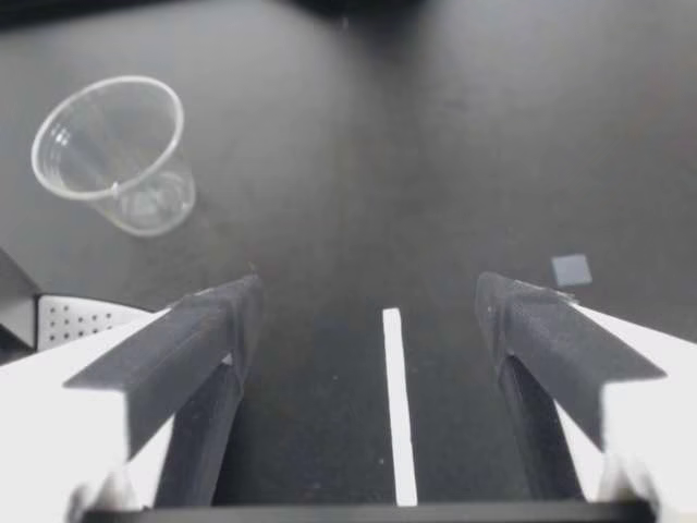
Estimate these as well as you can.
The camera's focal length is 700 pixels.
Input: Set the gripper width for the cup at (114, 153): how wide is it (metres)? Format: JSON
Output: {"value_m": 0.094}
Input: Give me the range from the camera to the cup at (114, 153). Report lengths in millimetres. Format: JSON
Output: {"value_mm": 465}
